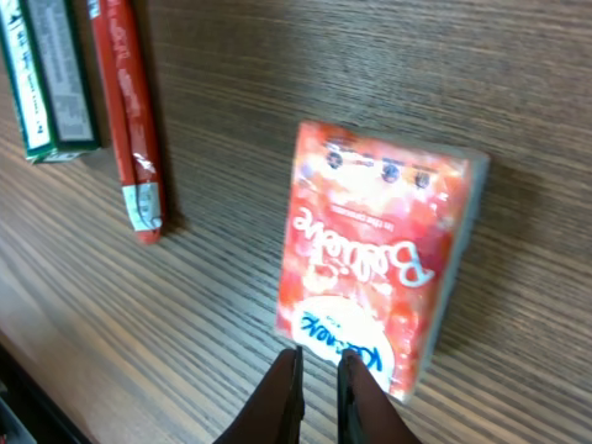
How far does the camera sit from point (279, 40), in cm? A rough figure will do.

15 cm

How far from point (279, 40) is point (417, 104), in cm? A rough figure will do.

6 cm

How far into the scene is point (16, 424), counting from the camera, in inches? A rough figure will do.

13 in

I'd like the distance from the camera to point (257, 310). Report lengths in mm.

184 mm

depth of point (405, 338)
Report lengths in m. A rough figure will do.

0.11 m

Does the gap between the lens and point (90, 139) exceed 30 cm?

no

